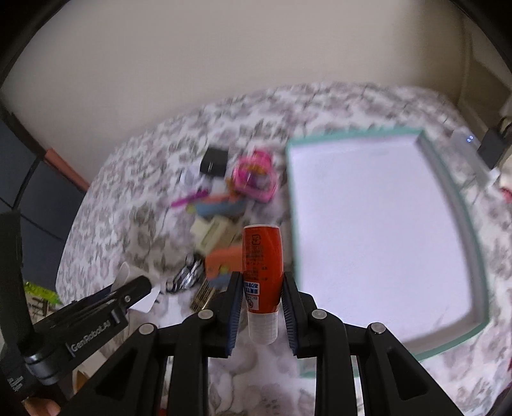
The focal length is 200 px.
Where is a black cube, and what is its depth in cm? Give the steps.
Location: (213, 162)
Opposite edges: (201, 160), (227, 164)
Size in the image = sqrt((227 - 201)^2 + (164 - 160)^2) = 26 px
True size: about 4.1 cm
Distance from the camera = focal length * true size / size in the image = 200 * 4.1 / 26 = 31.5 cm
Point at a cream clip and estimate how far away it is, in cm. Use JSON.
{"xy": [213, 235], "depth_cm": 23.8}
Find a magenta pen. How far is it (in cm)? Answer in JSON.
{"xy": [189, 198], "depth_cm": 30.1}
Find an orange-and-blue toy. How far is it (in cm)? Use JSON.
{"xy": [221, 264], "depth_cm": 20.8}
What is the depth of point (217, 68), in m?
0.39
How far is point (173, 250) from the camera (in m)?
0.29
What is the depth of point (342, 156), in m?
0.26
